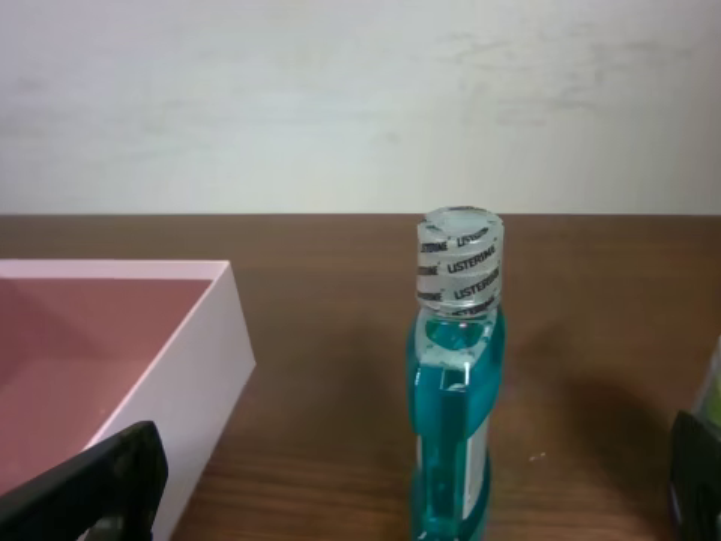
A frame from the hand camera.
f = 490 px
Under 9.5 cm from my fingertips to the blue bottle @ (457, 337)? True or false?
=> True.
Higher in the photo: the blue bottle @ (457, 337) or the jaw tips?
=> The blue bottle @ (457, 337).
